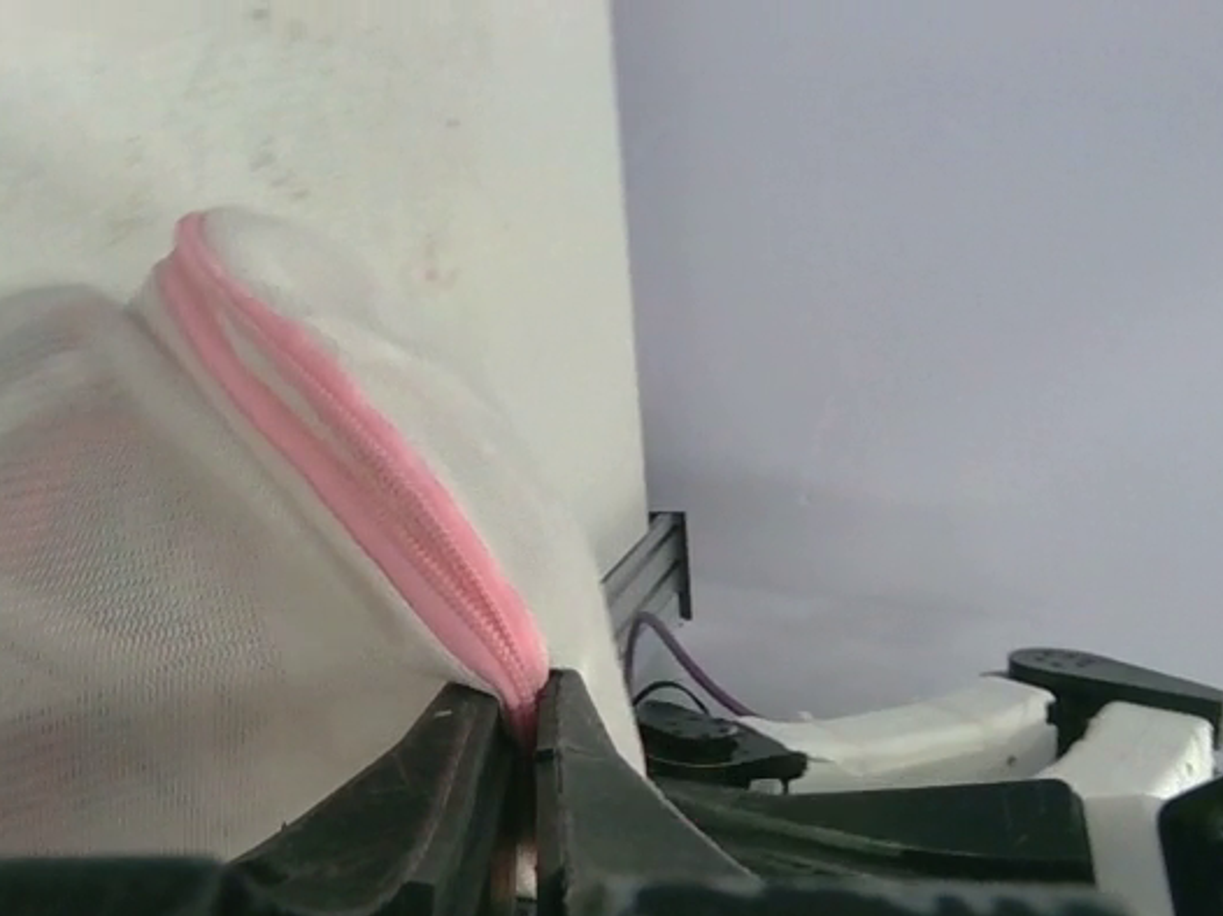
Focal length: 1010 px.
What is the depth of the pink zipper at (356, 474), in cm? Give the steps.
Physical span ≈ 1.5 cm
Endpoints: (323, 504), (400, 437)
Span in pixels = √((400 - 323)² + (504 - 437)²) = 102 px
Depth = focal length · physical span / span in pixels = 1010 · 1.5 / 102 = 14.9 cm
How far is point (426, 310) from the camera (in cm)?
45.5
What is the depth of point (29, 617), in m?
0.184
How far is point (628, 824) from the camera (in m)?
0.086
